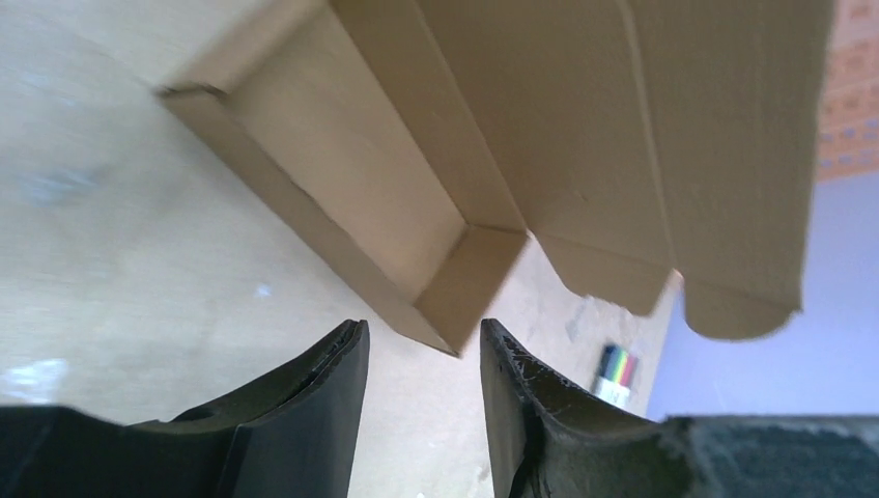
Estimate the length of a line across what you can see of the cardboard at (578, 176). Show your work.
Real size ≈ 21.1 cm
Edge pixels: (240, 176), (812, 176)
Size in the image = 812 − 240 = 572 px
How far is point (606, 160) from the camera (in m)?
0.185
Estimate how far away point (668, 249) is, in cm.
20.8
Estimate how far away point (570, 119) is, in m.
0.179
